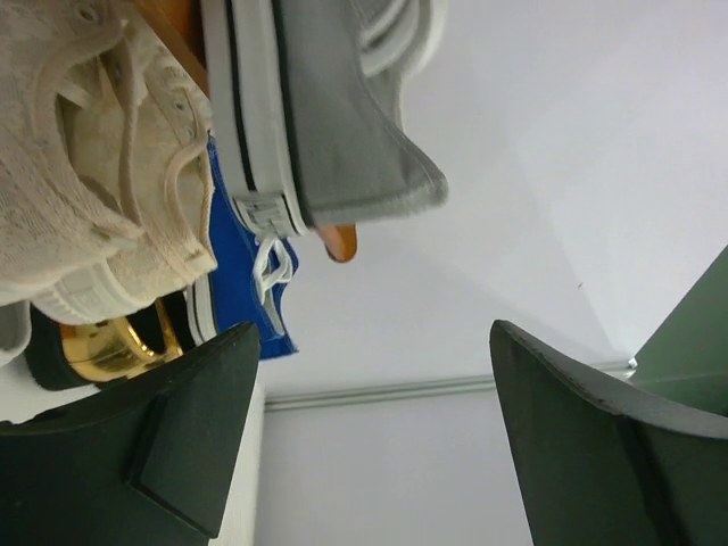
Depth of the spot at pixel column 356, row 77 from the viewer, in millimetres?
Roughly 156 mm

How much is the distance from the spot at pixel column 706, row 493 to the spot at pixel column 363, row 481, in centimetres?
Roughly 108.7 cm

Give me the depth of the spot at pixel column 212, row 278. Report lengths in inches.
Roughly 16.2 in

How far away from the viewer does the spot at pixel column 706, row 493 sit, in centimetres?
Roughly 5.4 cm

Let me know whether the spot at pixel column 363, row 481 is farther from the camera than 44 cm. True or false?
True

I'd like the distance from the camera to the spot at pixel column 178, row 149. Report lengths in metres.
Roughly 0.248 m

